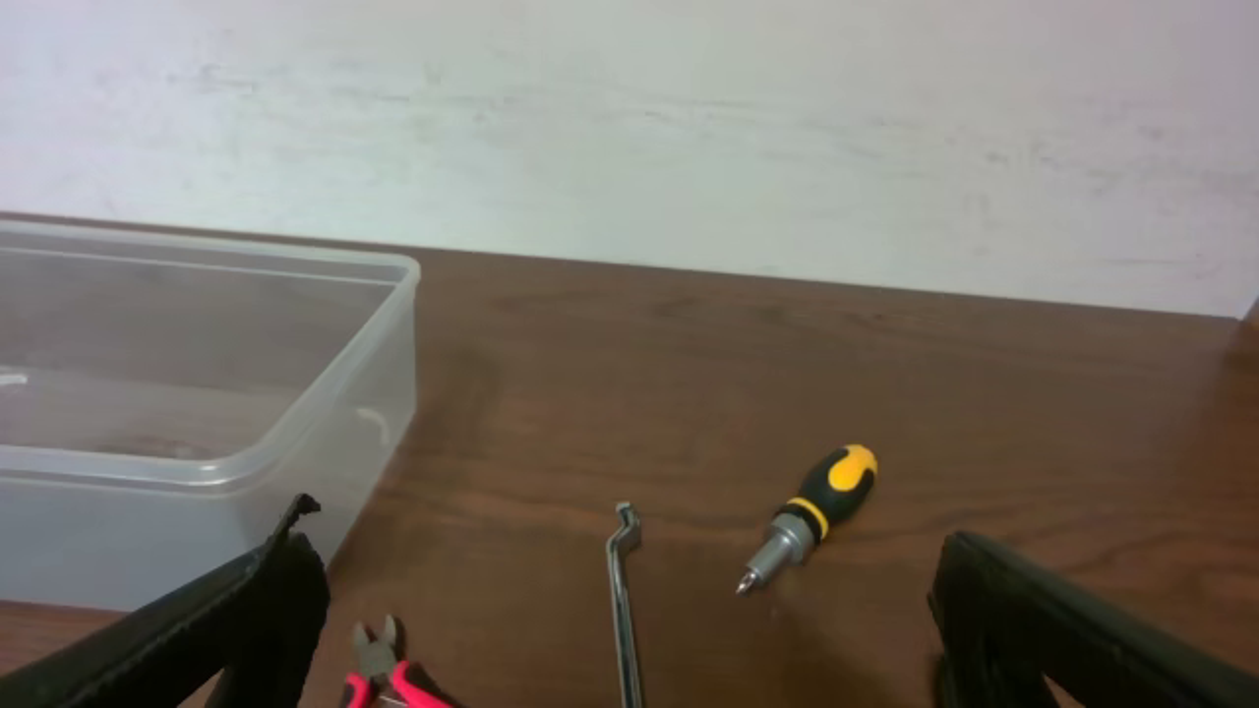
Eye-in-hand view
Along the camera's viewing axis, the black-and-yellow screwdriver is 13.0 inches out.
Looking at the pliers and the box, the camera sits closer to the pliers.
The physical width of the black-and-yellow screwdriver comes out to 1.0 inches.
